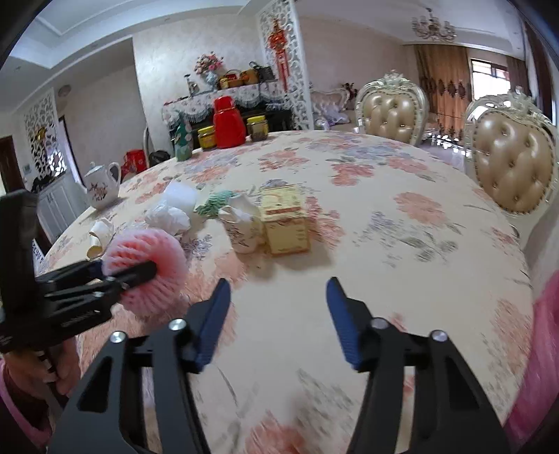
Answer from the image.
true width of the yellow box: 4.8 cm.
